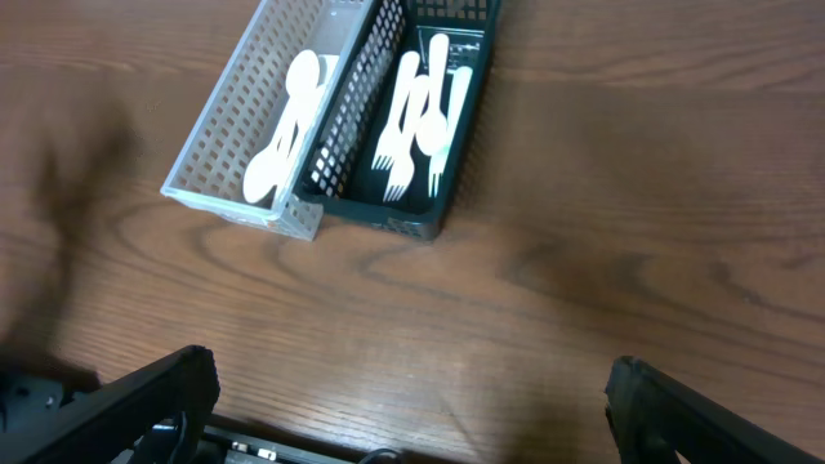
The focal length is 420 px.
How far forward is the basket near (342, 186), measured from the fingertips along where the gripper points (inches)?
12.7 inches more.
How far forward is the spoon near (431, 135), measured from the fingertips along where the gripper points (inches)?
14.0 inches more.
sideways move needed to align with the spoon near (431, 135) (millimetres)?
About 20 millimetres to the right.
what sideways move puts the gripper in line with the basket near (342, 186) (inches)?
Best guess: 2.7 inches to the left.
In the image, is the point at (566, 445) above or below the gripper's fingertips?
In the image, the point at (566, 445) is below the gripper's fingertips.
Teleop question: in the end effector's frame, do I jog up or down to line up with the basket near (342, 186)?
Go down.
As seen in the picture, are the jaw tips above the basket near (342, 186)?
No.
